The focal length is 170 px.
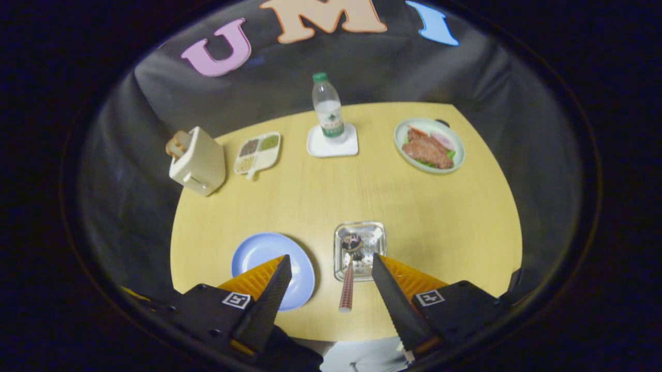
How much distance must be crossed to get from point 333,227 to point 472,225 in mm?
329

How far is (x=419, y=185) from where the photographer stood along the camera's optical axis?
36.1 cm

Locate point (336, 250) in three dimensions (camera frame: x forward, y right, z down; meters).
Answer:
(0.288, 0.005, 0.119)

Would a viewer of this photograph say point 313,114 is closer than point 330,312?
No

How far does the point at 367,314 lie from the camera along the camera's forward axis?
9.74 inches

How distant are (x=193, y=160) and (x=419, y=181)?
583 millimetres

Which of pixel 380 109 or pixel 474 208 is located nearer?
pixel 474 208

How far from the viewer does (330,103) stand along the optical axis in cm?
32.4

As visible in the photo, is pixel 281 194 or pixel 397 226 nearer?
pixel 397 226

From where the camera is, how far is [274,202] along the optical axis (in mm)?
399

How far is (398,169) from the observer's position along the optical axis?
0.39 metres

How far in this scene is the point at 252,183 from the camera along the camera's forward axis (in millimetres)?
439

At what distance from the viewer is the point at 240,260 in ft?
1.06

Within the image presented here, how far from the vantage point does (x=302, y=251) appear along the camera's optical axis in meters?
0.31

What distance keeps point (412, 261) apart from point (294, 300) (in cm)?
25.7

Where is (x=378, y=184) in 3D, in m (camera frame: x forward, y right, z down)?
(0.379, 0.101, -0.021)

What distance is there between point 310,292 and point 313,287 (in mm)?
16

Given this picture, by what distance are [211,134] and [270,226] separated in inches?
25.39

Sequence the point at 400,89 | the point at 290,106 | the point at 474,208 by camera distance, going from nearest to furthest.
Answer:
the point at 474,208, the point at 400,89, the point at 290,106

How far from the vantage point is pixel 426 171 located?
36.1 cm

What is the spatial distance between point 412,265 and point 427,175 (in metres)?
0.24

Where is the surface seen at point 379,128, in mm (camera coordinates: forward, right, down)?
(460, 135, -219)

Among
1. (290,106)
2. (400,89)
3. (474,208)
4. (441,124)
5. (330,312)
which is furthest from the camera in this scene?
(290,106)
